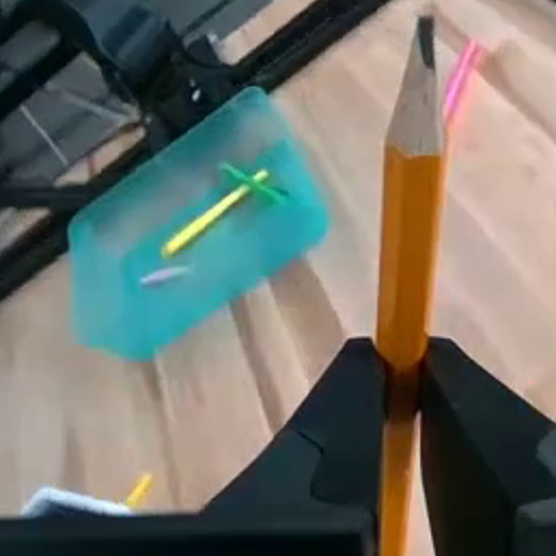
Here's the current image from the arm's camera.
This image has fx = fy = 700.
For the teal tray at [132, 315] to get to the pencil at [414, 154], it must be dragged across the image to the right.
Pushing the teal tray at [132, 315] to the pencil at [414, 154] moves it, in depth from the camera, closer
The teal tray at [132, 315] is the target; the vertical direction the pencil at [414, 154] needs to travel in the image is down.
